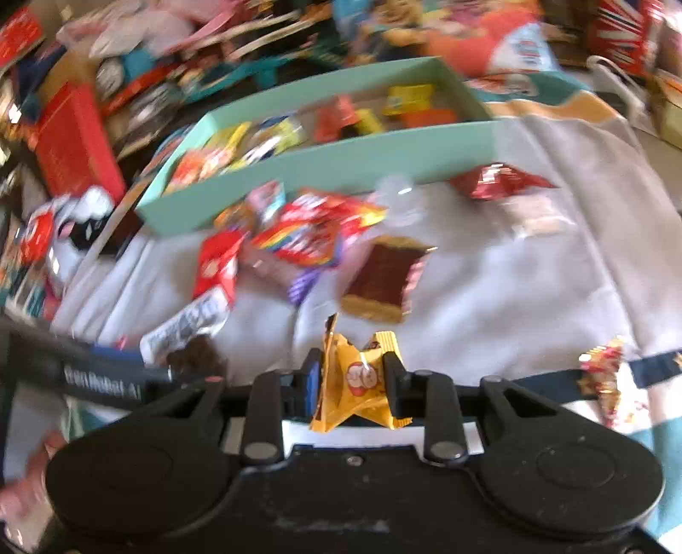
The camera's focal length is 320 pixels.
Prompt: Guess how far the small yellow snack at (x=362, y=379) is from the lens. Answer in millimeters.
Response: 122

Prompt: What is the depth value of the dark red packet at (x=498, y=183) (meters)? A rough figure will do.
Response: 0.22

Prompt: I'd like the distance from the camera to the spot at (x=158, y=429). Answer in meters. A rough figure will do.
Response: 0.05

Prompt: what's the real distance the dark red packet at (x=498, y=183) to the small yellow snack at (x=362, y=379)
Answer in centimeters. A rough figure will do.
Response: 19

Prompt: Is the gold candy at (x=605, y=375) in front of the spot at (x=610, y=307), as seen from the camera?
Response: yes

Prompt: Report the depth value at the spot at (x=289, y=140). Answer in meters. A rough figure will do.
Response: 0.36

